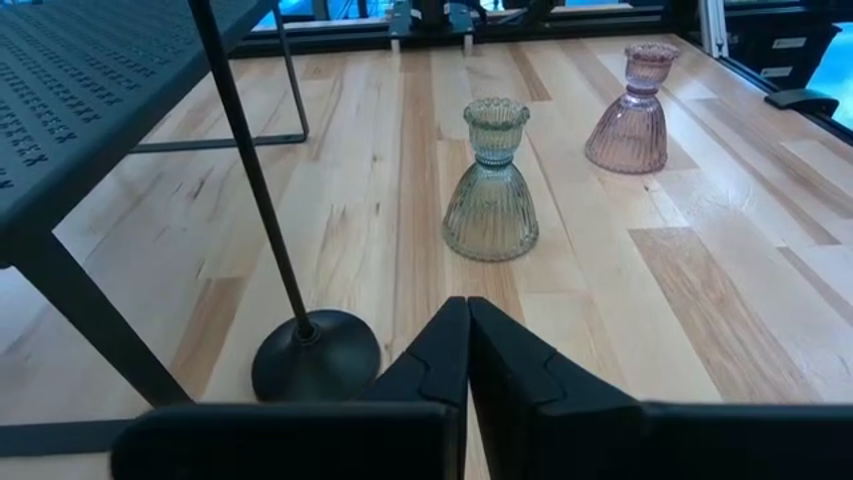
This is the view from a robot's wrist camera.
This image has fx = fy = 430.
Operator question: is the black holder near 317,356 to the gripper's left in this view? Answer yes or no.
Yes.

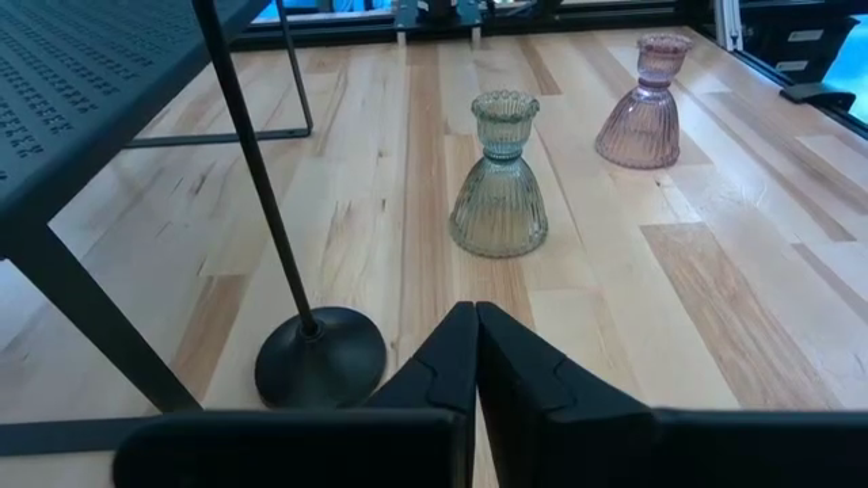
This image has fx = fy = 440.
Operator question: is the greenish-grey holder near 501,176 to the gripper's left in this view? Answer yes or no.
No.

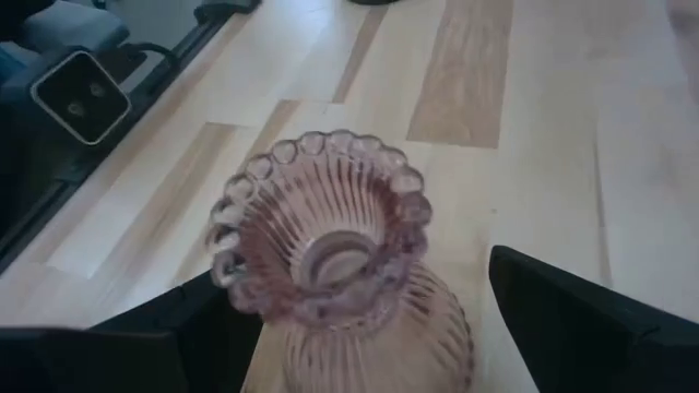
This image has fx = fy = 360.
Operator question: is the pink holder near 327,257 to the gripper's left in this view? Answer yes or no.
Yes.

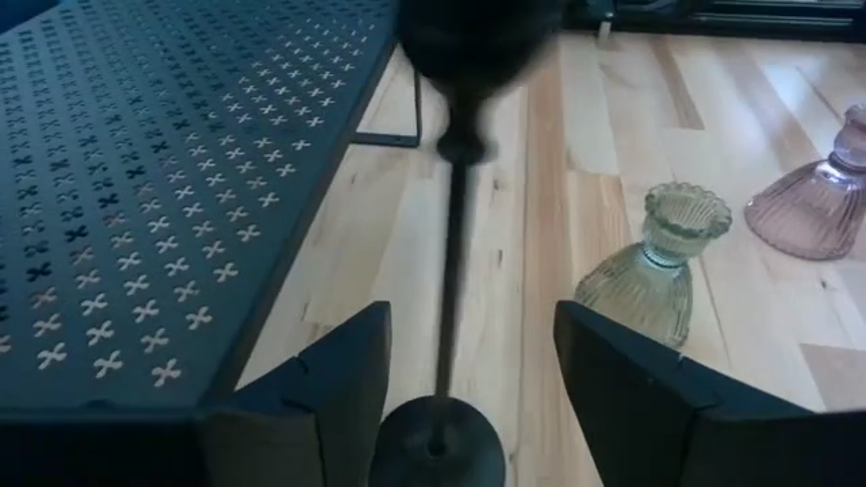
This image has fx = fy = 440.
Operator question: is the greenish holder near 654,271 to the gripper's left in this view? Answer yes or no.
No.

